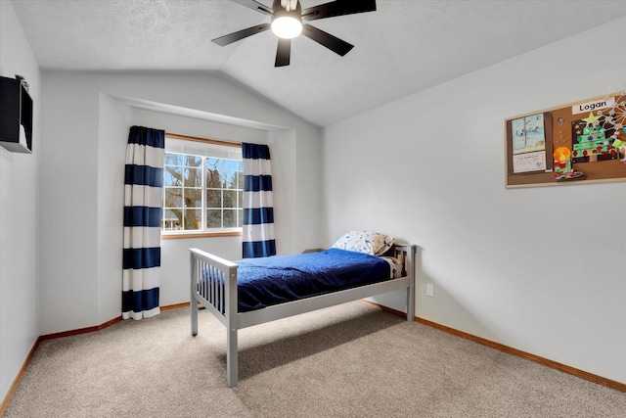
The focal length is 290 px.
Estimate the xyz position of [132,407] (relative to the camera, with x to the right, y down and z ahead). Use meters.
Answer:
(-1.06, 1.17, 1.74)

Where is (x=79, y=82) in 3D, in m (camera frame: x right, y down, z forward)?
(-2.18, -1.18, 2.76)

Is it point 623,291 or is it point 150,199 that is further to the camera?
point 150,199

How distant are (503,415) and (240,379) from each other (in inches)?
64.1

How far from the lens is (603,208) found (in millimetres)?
1990

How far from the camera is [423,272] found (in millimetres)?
3090

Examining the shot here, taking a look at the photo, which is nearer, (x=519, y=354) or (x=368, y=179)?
(x=519, y=354)

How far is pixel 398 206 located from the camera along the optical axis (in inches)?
131

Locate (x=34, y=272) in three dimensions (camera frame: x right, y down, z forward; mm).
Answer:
(-2326, 531, 2465)

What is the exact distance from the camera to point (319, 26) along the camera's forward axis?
2.44 metres

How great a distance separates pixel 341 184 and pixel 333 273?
67.8 inches

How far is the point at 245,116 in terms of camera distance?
3.70 meters

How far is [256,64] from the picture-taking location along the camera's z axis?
3.08 meters

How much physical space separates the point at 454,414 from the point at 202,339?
2.06 m

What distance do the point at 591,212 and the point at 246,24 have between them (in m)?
2.97

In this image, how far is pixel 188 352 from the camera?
2418 mm

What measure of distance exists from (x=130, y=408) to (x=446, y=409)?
6.08ft

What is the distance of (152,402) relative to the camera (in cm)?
179

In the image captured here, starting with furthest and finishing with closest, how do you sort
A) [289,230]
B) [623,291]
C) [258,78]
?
[289,230]
[258,78]
[623,291]

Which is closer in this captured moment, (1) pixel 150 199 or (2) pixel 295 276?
(2) pixel 295 276

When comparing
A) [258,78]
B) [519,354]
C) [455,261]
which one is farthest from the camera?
[258,78]

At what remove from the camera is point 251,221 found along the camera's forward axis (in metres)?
3.99

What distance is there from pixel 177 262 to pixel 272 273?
177cm
